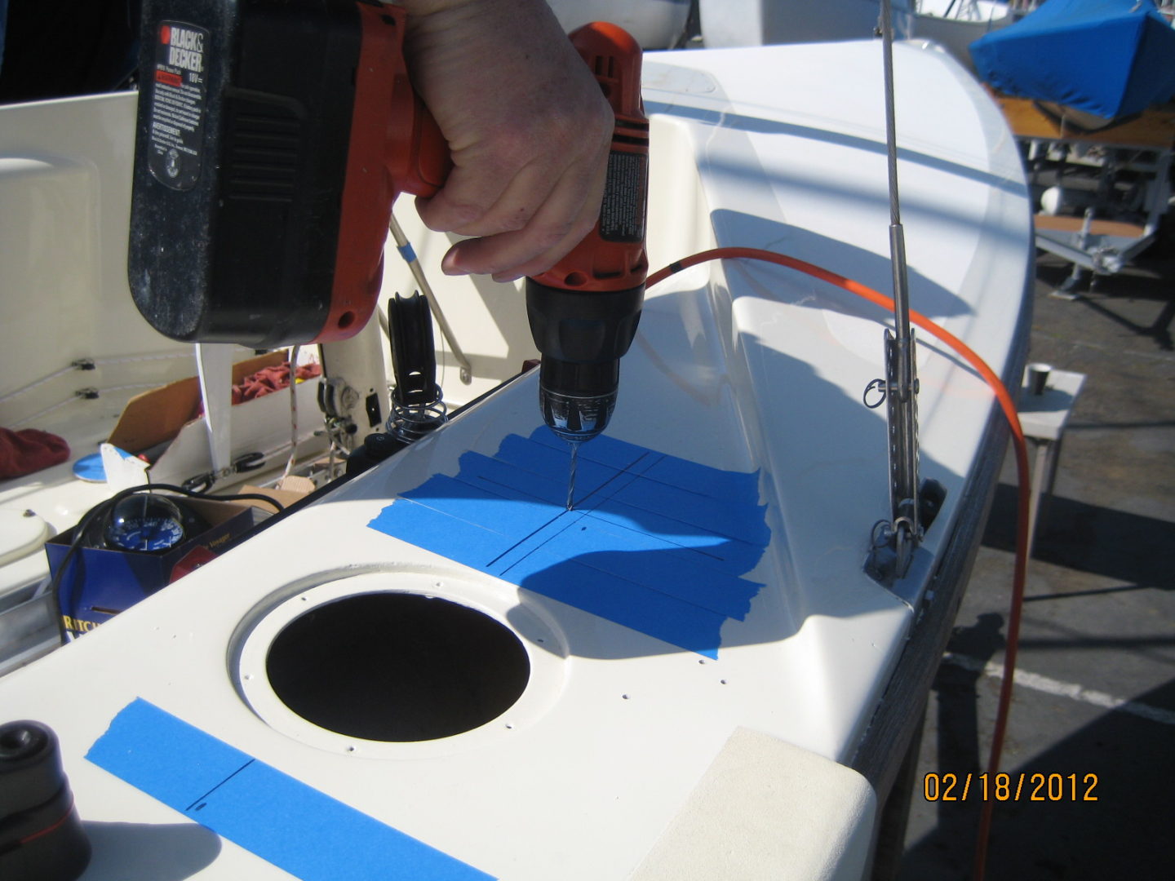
- the circular deck hatch opening at 397,667 max extent (inches): 6
- 3D distance between the circular deck hatch opening at 397,667 and the box with blue label at 139,551 (inches): 9
- the circular deck hatch opening at 397,667 camera distance (inches): 31
